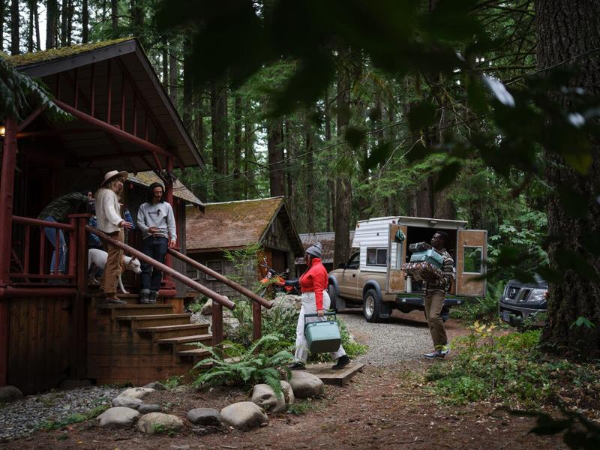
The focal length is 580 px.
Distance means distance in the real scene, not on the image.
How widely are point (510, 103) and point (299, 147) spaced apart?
97.5 ft

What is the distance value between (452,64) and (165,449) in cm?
488

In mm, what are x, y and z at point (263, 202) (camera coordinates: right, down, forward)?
(-1568, -986, 25219)

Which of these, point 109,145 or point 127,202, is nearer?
point 109,145

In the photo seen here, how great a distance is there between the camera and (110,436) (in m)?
5.40

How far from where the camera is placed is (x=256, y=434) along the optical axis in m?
5.69

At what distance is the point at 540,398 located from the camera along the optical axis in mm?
6234

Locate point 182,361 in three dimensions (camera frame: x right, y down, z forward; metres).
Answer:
(-1.64, 1.91, 8.16)

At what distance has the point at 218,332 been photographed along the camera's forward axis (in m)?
8.03

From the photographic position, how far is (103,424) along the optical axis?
18.4 ft

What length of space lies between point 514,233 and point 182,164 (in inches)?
448

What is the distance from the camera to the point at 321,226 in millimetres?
48094

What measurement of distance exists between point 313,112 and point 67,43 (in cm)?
2667

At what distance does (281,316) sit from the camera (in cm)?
1099

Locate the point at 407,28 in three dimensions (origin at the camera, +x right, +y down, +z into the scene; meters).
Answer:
(0.15, -0.27, 0.79)

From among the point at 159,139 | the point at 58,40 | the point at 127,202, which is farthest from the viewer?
the point at 58,40

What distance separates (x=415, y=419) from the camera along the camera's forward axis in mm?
6129

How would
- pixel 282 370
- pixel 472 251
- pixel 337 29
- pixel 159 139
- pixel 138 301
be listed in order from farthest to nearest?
1. pixel 472 251
2. pixel 159 139
3. pixel 138 301
4. pixel 282 370
5. pixel 337 29

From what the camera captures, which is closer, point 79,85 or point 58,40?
point 79,85

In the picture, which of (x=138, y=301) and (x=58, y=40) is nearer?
(x=138, y=301)

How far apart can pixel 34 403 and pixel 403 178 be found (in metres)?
13.2

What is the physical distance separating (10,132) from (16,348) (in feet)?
9.42

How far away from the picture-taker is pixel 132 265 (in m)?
9.53
